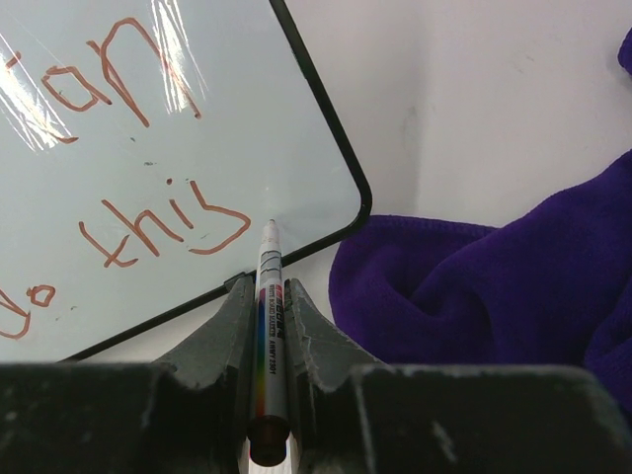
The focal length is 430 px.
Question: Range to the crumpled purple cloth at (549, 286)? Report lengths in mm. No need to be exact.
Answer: 191

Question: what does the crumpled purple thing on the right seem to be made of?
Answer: soft fabric

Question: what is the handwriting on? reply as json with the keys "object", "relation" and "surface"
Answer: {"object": "handwriting", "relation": "on", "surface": "whiteboard"}

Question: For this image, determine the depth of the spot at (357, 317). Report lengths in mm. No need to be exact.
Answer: 214

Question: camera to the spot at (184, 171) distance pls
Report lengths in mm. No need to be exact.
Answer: 207

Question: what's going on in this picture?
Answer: a black gripper is holding a white marker with a rainbow label over a black-edged whiteboard with reddish-brown handwriting, and a crumpled purple cloth lies beside it on a pale surface.

